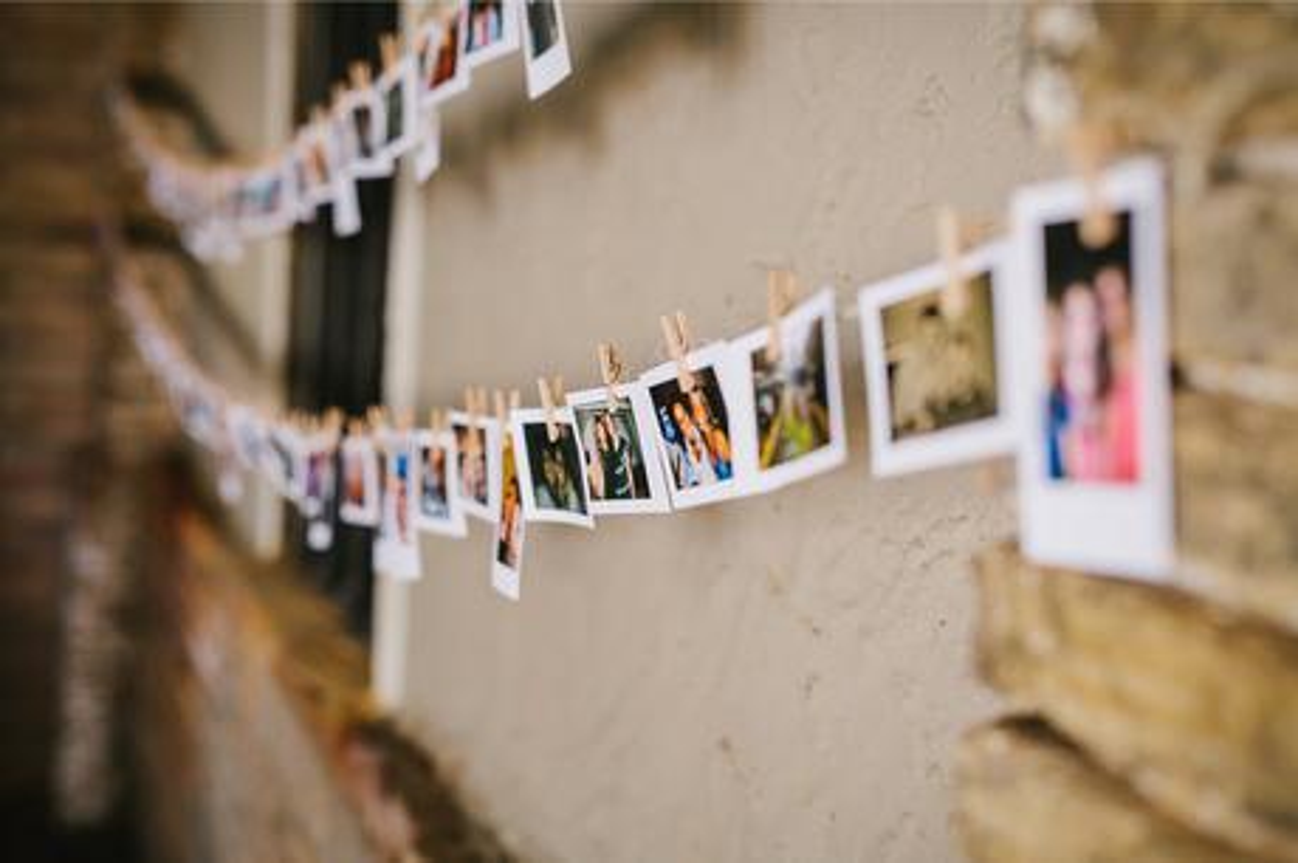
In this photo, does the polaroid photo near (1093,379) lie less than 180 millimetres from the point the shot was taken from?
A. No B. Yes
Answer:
A. No
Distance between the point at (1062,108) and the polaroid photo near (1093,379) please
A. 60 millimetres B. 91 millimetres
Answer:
A. 60 millimetres
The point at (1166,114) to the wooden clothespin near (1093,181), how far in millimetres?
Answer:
20 millimetres
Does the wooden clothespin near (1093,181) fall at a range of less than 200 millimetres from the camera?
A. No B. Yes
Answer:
A. No
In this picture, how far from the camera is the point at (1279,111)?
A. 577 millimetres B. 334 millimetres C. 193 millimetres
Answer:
B. 334 millimetres
